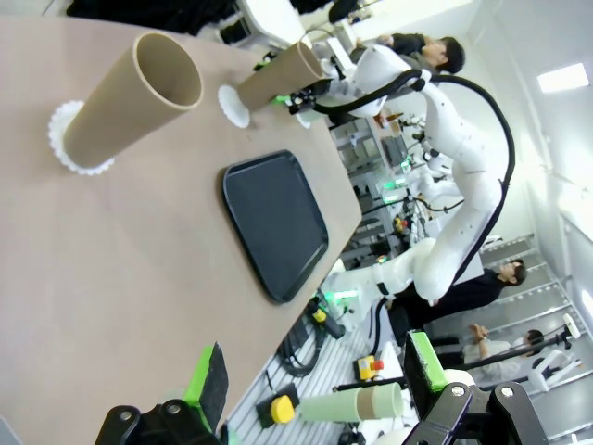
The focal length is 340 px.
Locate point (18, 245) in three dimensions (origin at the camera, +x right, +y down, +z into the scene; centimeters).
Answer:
(-26.2, 1.5, 24.8)

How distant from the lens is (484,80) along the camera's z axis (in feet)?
13.46

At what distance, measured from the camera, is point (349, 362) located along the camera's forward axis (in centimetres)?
106.5

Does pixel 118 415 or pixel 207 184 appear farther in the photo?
pixel 207 184

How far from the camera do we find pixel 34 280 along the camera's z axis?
25.7 centimetres

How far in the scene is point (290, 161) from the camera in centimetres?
77.1

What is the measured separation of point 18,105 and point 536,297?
4471mm

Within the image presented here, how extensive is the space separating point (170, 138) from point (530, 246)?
16.294ft

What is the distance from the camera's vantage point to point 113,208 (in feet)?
1.24

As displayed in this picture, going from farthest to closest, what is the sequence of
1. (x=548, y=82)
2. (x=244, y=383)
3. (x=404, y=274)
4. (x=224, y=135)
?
(x=548, y=82)
(x=404, y=274)
(x=224, y=135)
(x=244, y=383)

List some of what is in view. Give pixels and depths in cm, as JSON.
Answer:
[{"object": "black rounded-square tray", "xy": [276, 223], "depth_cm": 63.9}, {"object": "white scalloped coaster", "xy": [57, 139], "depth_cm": 31.7}]

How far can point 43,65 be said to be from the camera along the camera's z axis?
0.30 metres

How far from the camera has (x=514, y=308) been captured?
328.9cm

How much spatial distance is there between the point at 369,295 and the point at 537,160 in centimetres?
385.6

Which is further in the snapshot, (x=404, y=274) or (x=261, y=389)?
(x=404, y=274)

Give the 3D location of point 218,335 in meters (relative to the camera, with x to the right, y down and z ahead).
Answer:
(-0.108, 0.157, 0.477)

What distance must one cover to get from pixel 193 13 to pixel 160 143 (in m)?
0.41

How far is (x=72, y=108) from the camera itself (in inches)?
13.60
